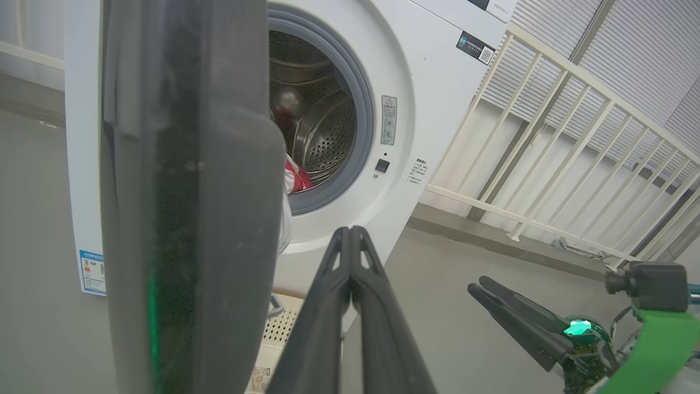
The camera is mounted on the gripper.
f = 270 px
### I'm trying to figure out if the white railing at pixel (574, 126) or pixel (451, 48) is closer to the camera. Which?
pixel (451, 48)

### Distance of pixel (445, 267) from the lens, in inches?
49.3

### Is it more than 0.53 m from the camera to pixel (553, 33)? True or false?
True

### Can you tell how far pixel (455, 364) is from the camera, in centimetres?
76.6

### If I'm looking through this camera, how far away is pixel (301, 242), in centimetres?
54.0

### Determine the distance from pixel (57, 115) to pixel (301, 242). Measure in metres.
1.233

